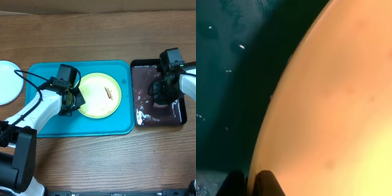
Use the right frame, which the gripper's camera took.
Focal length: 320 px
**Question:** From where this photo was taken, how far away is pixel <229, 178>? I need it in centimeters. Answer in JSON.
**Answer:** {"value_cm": 8.6}

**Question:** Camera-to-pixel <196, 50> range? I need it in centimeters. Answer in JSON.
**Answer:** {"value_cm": 8.7}

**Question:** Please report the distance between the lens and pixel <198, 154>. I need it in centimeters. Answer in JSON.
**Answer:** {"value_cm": 9.8}

